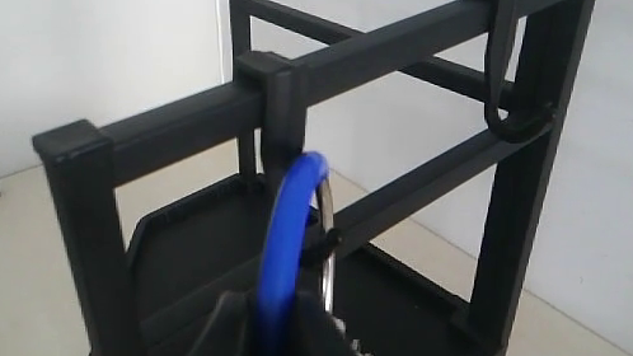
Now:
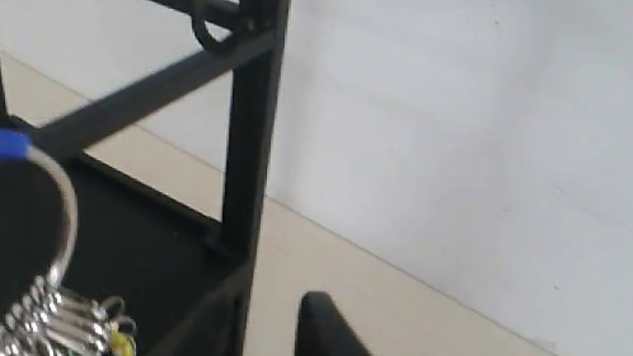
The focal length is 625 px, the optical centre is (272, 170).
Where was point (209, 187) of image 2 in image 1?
[424, 259]
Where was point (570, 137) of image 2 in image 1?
out of view
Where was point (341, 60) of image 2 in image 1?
[586, 133]
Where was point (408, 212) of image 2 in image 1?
out of view
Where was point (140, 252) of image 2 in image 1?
[382, 327]
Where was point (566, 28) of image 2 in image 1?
out of view
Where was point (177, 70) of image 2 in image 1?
[462, 154]
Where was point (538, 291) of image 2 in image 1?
out of view
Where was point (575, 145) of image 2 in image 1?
out of view
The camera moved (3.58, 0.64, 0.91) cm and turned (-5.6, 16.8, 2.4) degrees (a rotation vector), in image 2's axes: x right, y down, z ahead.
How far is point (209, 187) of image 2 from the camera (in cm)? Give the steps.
In image 1: (424, 259)
Lens distortion: small
Corrected for the turn = (424, 259) rotated by (5.6, -16.8, -2.4) degrees = (239, 193)
Disparity in x = 239 - 209 = 30 px
Pixels from centre = 239 - 272 = -33 px
Depth = (focal length * move right - pixels from centre * move ahead) / disparity = (625 * 3.58 - (-33) * 0.91) / 30 = (2237.5 - (-30.03)) / 30 = 2267.53 / 30 = 75.6 cm
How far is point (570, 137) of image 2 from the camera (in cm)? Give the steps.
In image 1: out of view, so can't triangulate
Depth ~ 47.9 cm
